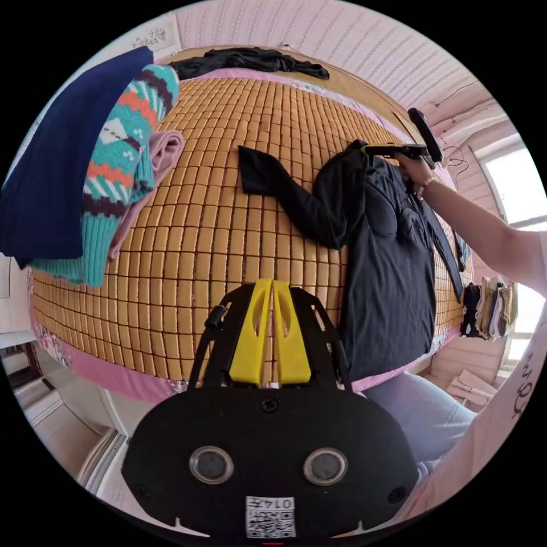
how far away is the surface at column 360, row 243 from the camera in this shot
27.4 cm
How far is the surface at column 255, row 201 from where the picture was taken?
24.3 cm
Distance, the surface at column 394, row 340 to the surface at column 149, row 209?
56.0 cm
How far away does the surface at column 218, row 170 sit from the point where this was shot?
23.1 cm
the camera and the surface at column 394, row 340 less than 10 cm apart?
no
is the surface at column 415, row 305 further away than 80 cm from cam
no
